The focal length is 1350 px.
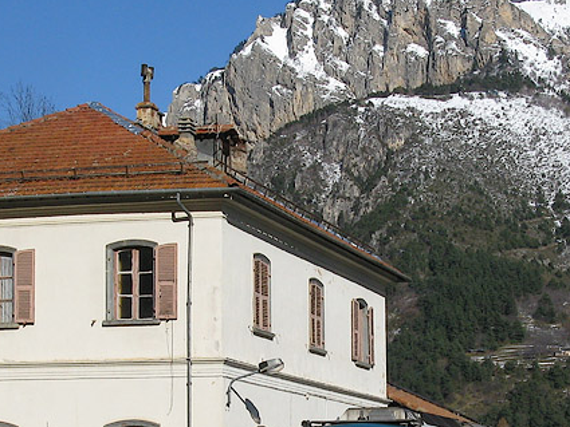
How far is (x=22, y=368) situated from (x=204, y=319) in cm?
390

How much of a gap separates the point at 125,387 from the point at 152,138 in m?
5.62

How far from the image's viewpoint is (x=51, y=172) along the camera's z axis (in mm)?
27576

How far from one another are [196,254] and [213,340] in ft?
5.55

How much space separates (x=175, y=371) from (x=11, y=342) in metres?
3.57

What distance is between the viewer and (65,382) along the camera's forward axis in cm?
2614

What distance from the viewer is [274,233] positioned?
28494 millimetres

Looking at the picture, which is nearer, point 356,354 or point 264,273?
point 264,273

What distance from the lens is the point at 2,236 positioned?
1068 inches

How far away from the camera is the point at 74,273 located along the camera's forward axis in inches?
1047

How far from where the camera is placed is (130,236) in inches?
1037

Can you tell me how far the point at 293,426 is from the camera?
94.1 ft

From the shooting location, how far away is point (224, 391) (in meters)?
25.2

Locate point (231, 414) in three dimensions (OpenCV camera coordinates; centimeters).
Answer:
(-102, 382, 2544)

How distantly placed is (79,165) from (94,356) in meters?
4.11

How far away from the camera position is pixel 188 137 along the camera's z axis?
30.4m

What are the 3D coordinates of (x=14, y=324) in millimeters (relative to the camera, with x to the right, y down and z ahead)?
(-5331, 2199, 26659)

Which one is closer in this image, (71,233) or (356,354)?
(71,233)

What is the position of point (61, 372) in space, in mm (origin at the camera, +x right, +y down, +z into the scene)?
(-4343, 3101, 26186)

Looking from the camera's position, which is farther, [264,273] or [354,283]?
[354,283]

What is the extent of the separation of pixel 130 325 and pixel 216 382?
2124 millimetres
